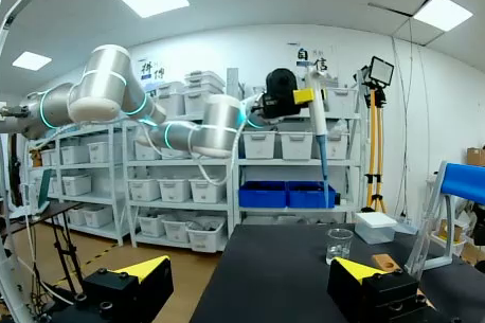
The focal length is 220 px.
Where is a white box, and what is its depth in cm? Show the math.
Pixel: (295, 143)
Edges: (295, 132), (295, 159)
Size in the image = 159 - 132 = 27 px
Actual size: about 22.3 cm
Distance from the camera = focal length * actual size / size in the image = 220 * 22.3 / 27 = 181.7 cm
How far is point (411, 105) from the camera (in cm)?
218.1
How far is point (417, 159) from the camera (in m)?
2.259
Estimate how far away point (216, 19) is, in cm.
213.0
